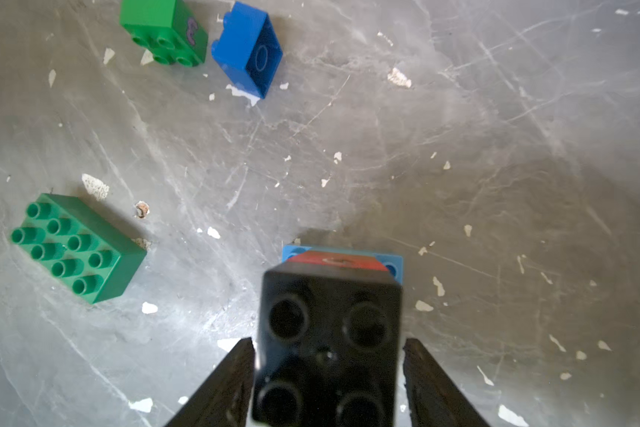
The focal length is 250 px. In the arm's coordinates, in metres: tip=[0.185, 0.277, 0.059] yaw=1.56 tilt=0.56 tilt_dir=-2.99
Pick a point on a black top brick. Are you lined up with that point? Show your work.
Black top brick: pixel (328, 351)
Where the gripper would land: (325, 353)
Gap right in the picture ≈ 0.003 m
Gap up in the picture ≈ 0.010 m
Picture right, in the arm's axes = (cos(yaw), sin(yaw)) = (cos(1.56), sin(1.56)) = (0.011, 1.000)
Picture up, in the arm's axes = (-sin(yaw), cos(yaw)) = (-1.000, 0.011)
Move = gap right * picture right + gap up * picture up = 0.003 * (0.011, 1.000) + 0.010 * (-1.000, 0.011) = (-0.010, 0.003) m
New position = tip + move = (0.185, 0.277) + (-0.010, 0.003) = (0.175, 0.280) m
Length of the move = sqrt((-0.010)^2 + 0.003^2) = 0.010 m
Lined up (within 0.02 m)? 0.010 < 0.02, so yes
